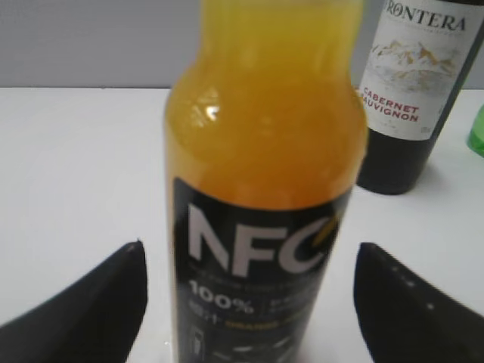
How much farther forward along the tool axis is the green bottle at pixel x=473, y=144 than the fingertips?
about 21.8 centimeters
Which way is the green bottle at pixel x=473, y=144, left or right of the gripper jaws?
right
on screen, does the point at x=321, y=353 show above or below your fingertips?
below
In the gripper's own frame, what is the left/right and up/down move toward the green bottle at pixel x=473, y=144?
right by 19.8 centimeters, then down by 2.1 centimeters
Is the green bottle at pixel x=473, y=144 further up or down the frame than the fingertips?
up
